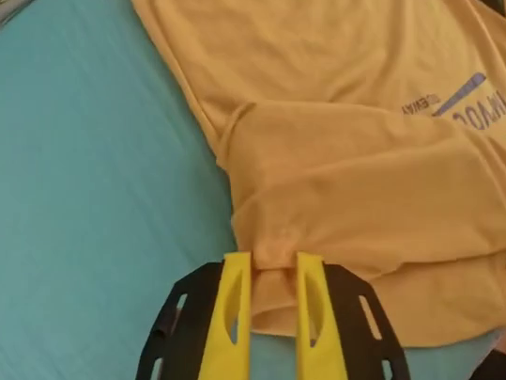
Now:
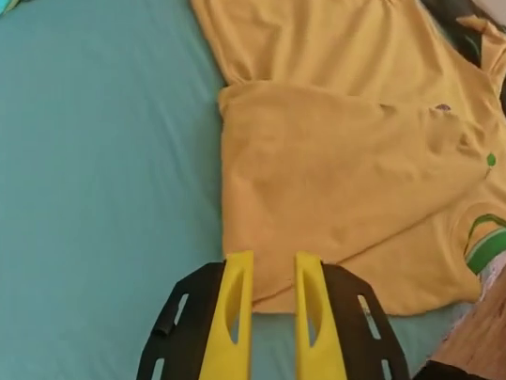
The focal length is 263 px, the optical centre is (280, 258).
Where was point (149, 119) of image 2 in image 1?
[115, 185]
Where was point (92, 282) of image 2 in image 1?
[109, 378]
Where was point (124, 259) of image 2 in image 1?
[133, 353]
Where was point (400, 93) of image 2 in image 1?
[424, 68]
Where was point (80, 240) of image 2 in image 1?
[84, 340]
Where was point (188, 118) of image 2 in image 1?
[159, 172]
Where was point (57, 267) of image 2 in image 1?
[73, 367]
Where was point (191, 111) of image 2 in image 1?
[161, 160]
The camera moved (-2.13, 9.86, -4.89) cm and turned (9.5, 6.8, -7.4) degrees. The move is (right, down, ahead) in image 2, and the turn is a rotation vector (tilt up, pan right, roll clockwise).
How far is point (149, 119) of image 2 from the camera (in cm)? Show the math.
Same point in image 1: (115, 185)
Lens distortion: too large to triangulate
Depth by eye: about 24.4 cm
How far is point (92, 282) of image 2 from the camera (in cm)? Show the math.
Same point in image 1: (109, 378)
Lens distortion: too large to triangulate
Depth by eye: about 21.2 cm
